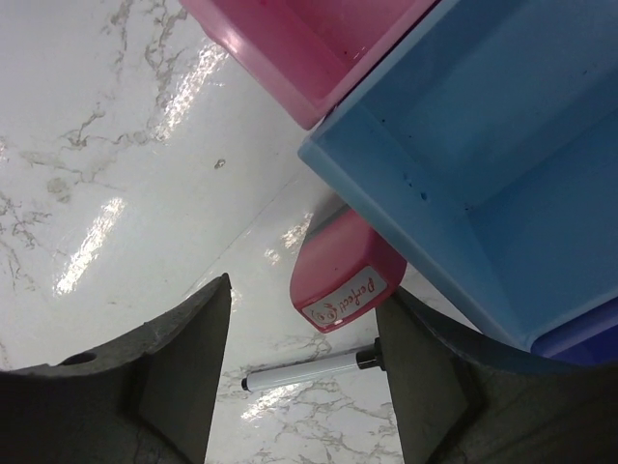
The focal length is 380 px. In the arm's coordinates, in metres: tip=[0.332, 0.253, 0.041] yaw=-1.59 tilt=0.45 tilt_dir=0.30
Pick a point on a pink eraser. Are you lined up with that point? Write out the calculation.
Pink eraser: pixel (340, 279)
Spot straight below the gripper: (311, 252)
Error right in the picture ≈ 0.017 m
Error up in the picture ≈ 0.020 m (measured in the arm's xy plane; from this camera angle, the point appears below the landing spot)
Picture right, in the arm's axes = (cos(yaw), sin(yaw)) = (cos(-1.59), sin(-1.59)) = (-0.019, -1.000)
Picture up, in the arm's axes = (-sin(yaw), cos(yaw)) = (1.000, -0.019)
Move = error right × picture right + error up × picture up = 0.017 × (-0.019, -1.000) + 0.020 × (1.000, -0.019) = (0.020, -0.017) m
Target = tip + move = (0.332, 0.253) + (0.020, -0.017) = (0.352, 0.236) m
Distance to move = √(0.020² + (-0.017)²) = 0.026 m
Lined up (within 0.02 m)? 0.026 ≥ 0.02, so no
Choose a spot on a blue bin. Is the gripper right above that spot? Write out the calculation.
Blue bin: pixel (464, 174)
Spot straight below the gripper: (311, 252)
Error right in the picture ≈ 0.060 m
Error up in the picture ≈ 0.041 m
Picture right, in the arm's axes = (cos(yaw), sin(yaw)) = (cos(-1.59), sin(-1.59)) = (-0.019, -1.000)
Picture up, in the arm's axes = (-sin(yaw), cos(yaw)) = (1.000, -0.019)
Move = error right × picture right + error up × picture up = 0.060 × (-0.019, -1.000) + 0.041 × (1.000, -0.019) = (0.040, -0.061) m
Target = tip + move = (0.332, 0.253) + (0.040, -0.061) = (0.372, 0.192) m
Distance to move = √(0.040² + (-0.061)²) = 0.073 m
Lined up (within 0.02 m)? 0.073 ≥ 0.02, so no
